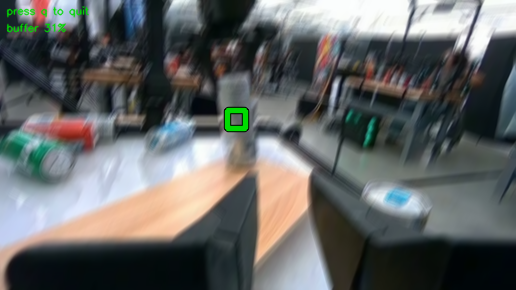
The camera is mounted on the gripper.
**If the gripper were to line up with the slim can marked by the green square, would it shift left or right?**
Left.

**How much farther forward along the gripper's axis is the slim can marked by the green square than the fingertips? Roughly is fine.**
13 inches.

